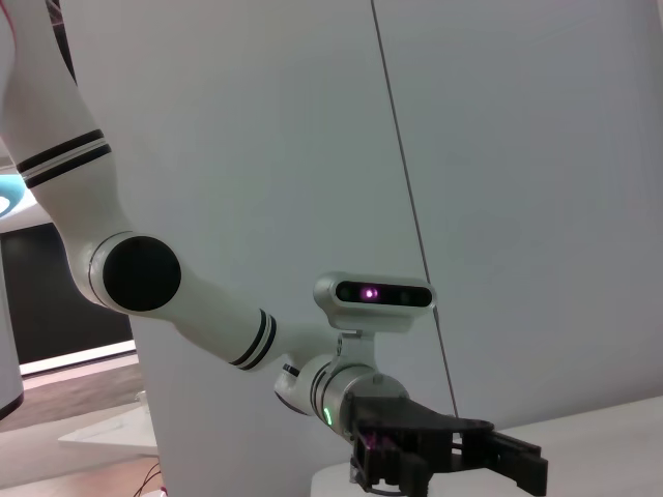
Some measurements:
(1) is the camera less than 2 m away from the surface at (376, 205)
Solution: Yes.
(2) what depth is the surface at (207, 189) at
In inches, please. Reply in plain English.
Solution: Relative to the camera, the surface at (207, 189) sits at a depth of 31.0 in.
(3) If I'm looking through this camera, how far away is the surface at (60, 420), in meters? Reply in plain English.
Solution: From where the picture was taken, the surface at (60, 420) is about 3.455 m away.
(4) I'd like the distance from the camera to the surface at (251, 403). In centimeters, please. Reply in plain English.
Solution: The range from the camera to the surface at (251, 403) is 80.2 cm.
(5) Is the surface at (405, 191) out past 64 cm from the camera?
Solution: Yes.
